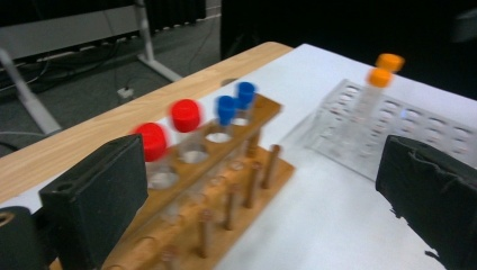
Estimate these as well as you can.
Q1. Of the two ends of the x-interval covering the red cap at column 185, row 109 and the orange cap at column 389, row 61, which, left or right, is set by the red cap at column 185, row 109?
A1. Left.

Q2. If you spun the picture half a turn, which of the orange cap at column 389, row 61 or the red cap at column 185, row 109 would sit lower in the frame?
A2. The orange cap.

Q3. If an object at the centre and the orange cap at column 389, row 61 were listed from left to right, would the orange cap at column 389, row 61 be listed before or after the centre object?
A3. After.

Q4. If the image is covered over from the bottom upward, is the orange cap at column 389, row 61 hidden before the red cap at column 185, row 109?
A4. No.

